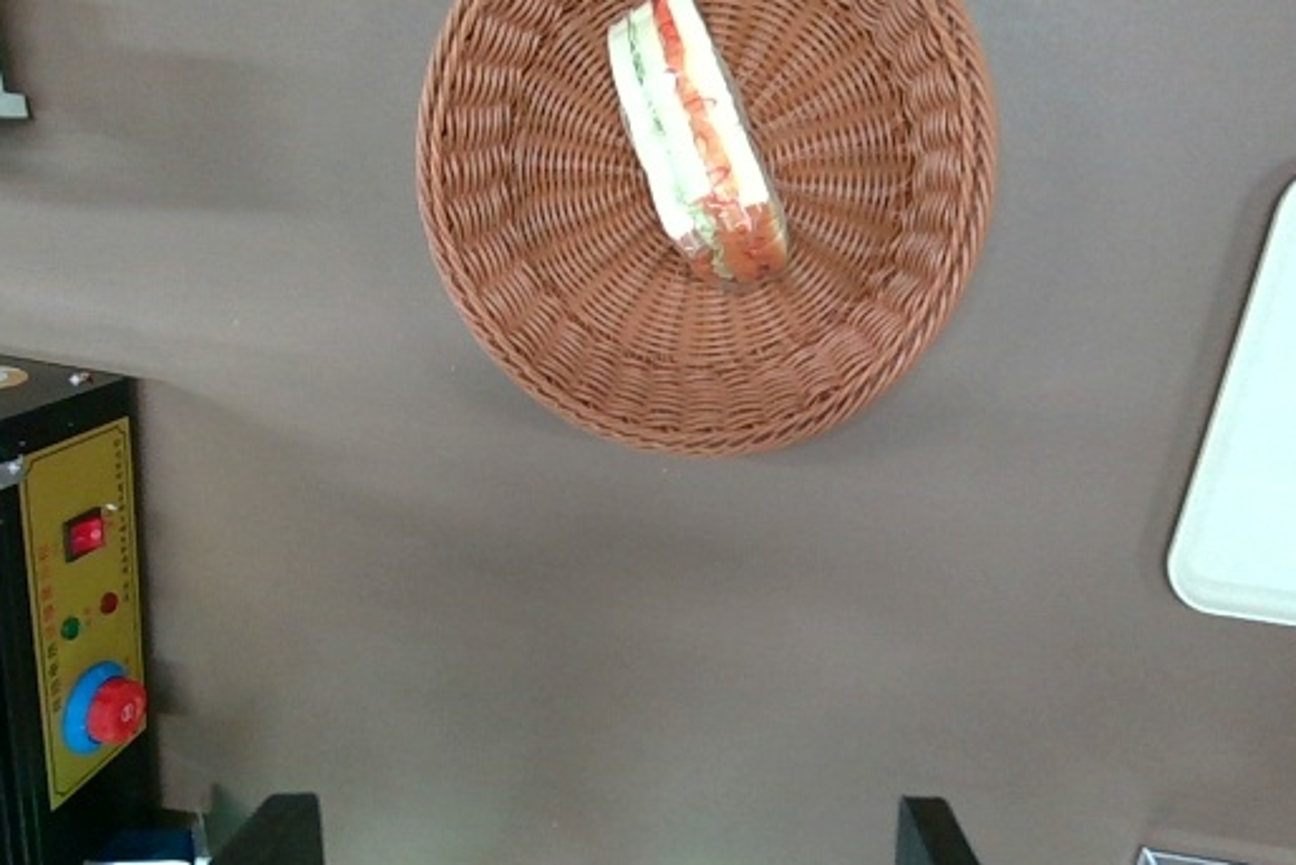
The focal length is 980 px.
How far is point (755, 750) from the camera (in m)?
0.662
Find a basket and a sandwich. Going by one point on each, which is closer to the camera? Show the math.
Basket: at (533, 230), depth ≈ 55.2 cm
Sandwich: at (697, 132), depth ≈ 44.0 cm
Comparison: 44.0 < 55.2
Closer to the camera: sandwich
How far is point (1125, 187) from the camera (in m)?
0.524
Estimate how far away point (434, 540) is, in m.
0.634
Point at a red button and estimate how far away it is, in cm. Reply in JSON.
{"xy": [117, 712], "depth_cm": 61.7}
